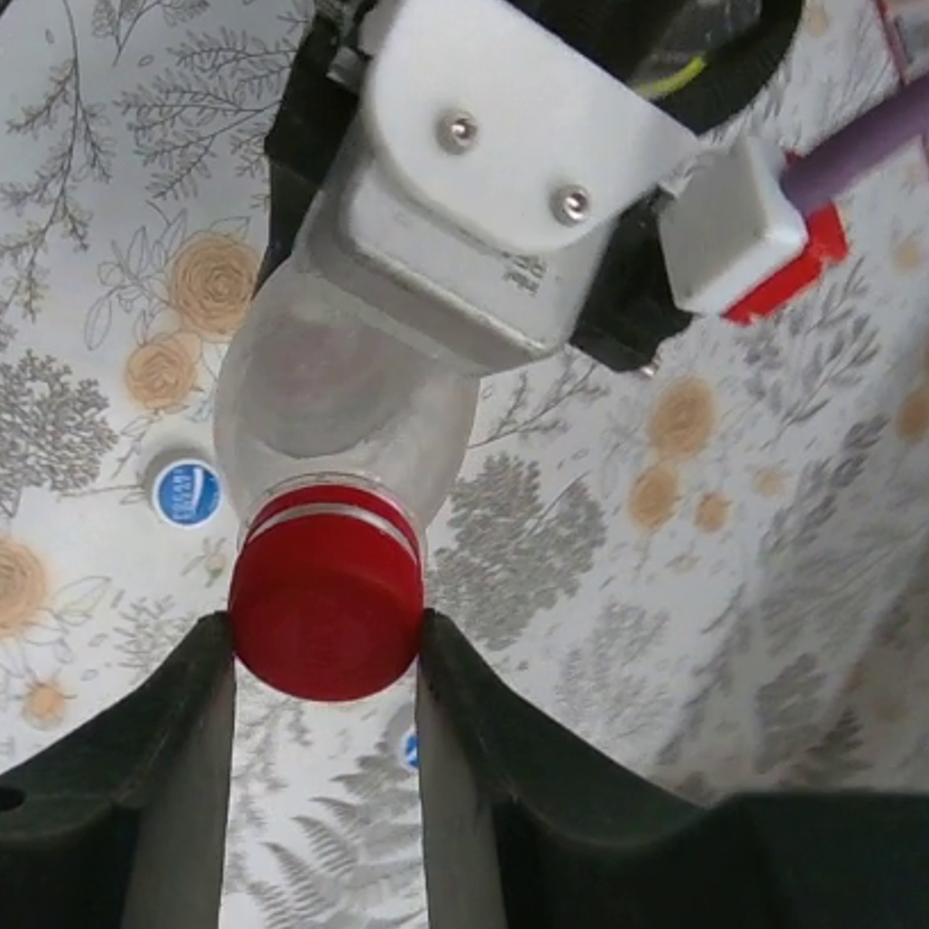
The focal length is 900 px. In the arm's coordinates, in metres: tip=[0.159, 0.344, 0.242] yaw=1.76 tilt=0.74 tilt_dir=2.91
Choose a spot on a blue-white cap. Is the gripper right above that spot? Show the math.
Blue-white cap: at (190, 490)
Where the gripper would land: (329, 634)
Error right in the image ~ 0.017 m (as if seen from straight overhead; perspective puts the point's pixel left of the landing spot)
Error up in the image ~ -0.011 m (as if seen from straight overhead; perspective puts the point's pixel above the landing spot)
Image right, in the arm's axes = (cos(yaw), sin(yaw)) = (cos(1.76), sin(1.76)) = (-0.188, 0.982)
Image up, in the arm's axes = (-sin(yaw), cos(yaw)) = (-0.982, -0.188)
Move = error right * image right + error up * image up = 0.017 * (-0.188, 0.982) + (-0.011) * (-0.982, -0.188) = (0.008, 0.019) m
Target = tip + move = (0.159, 0.344) + (0.008, 0.019) = (0.167, 0.363) m
Distance to move = sqrt(0.008**2 + 0.019**2) = 0.021 m
Lined up (within 0.02 m)? 0.021 >= 0.02, so no
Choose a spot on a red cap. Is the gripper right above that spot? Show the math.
Red cap: at (329, 609)
Where the gripper would land: (329, 634)
Error right in the image ~ -0.004 m
Error up in the image ~ 0.009 m
Image right, in the arm's axes = (cos(yaw), sin(yaw)) = (cos(1.76), sin(1.76)) = (-0.188, 0.982)
Image up, in the arm's axes = (-sin(yaw), cos(yaw)) = (-0.982, -0.188)
Move = error right * image right + error up * image up = -0.004 * (-0.188, 0.982) + 0.009 * (-0.982, -0.188) = (-0.008, -0.006) m
Target = tip + move = (0.159, 0.344) + (-0.008, -0.006) = (0.151, 0.338) m
Distance to move = sqrt((-0.008)**2 + (-0.006)**2) = 0.010 m
Lined up (within 0.02 m)? 0.010 < 0.02, so yes
